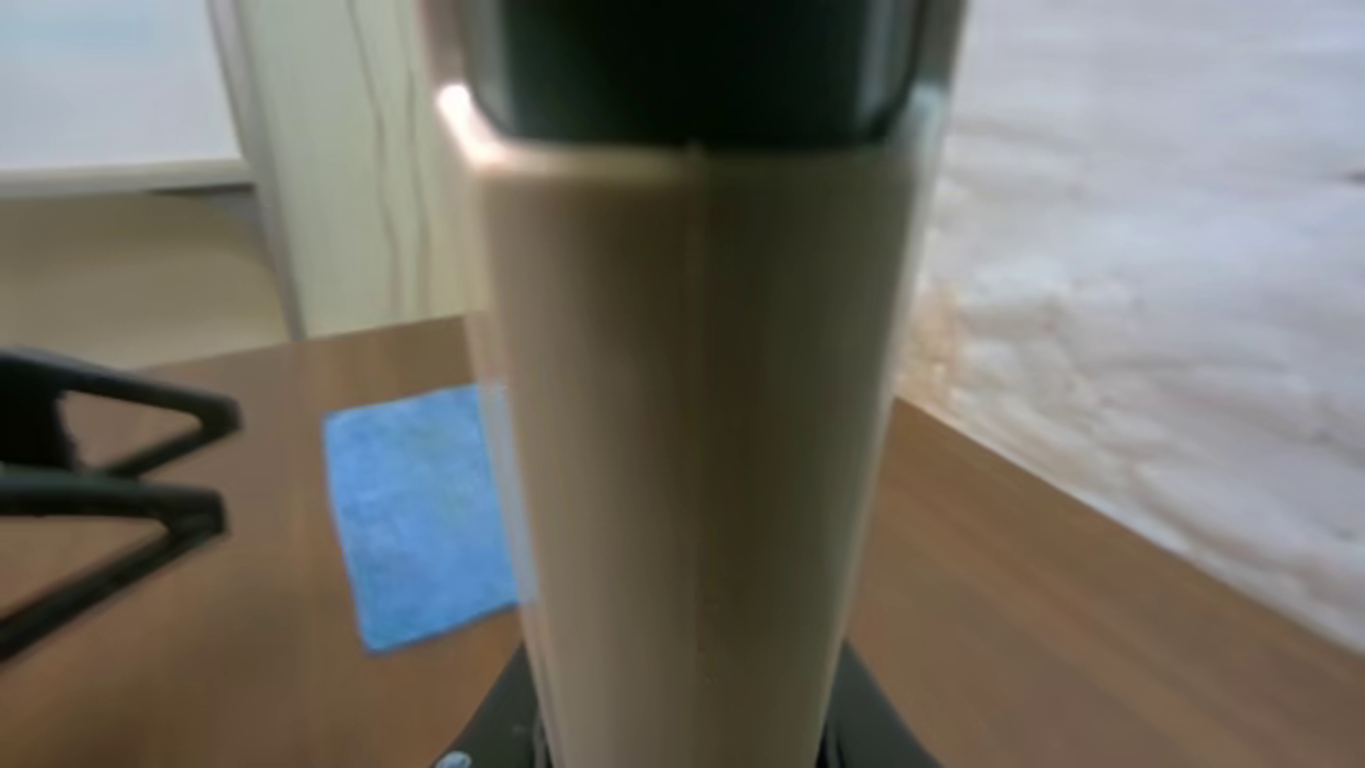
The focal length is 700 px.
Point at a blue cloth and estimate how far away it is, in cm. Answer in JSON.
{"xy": [410, 472], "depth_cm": 54.3}
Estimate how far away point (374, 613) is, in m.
0.413
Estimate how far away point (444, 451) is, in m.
0.572
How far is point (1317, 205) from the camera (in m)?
0.380
